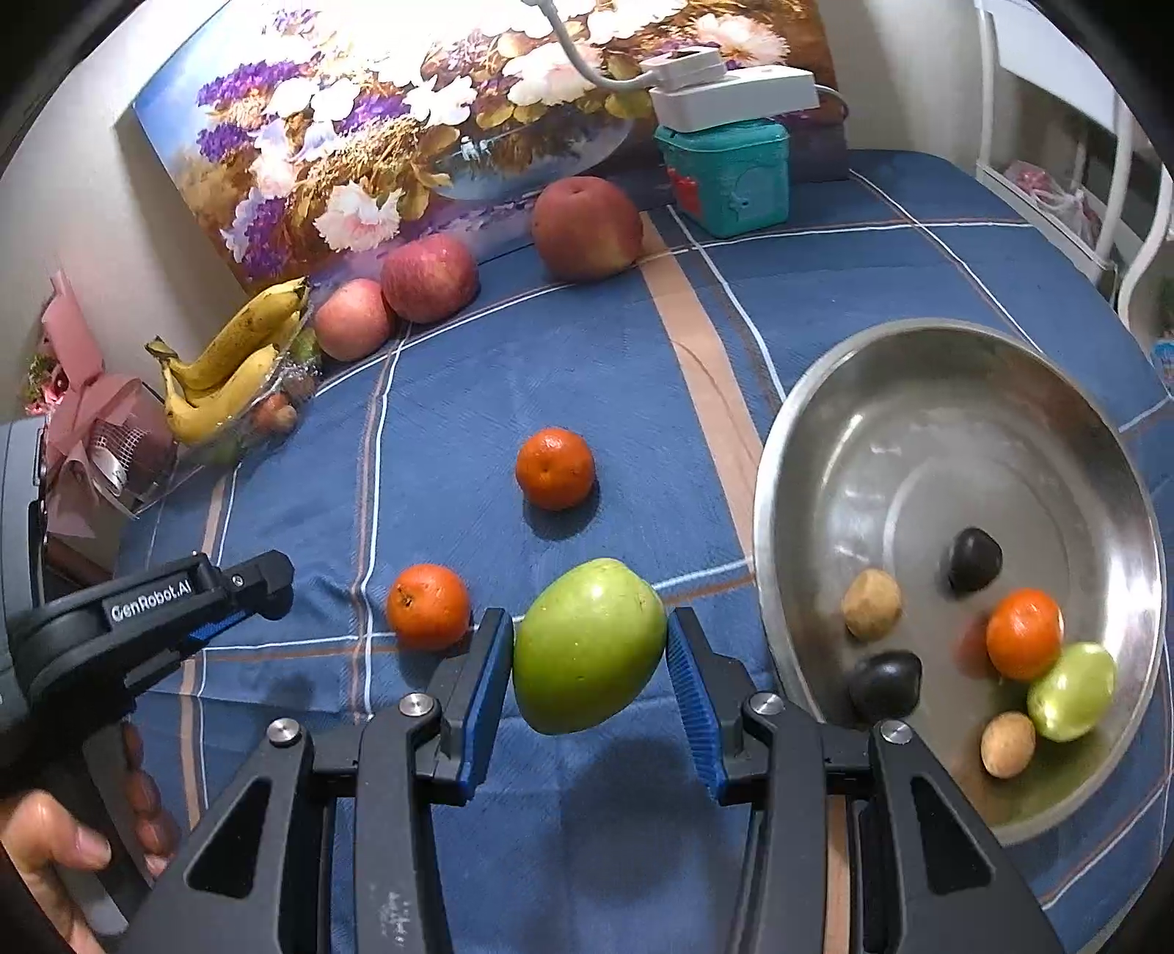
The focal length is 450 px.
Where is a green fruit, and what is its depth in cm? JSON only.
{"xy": [588, 643], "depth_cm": 10.6}
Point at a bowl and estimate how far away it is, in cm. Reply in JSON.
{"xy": [927, 428], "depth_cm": 17.3}
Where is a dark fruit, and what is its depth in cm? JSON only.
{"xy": [886, 680], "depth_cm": 12.3}
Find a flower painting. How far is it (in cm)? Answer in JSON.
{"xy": [291, 177], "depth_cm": 24.7}
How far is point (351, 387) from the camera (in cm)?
31.9
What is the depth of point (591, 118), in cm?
25.6
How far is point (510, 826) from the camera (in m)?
0.15
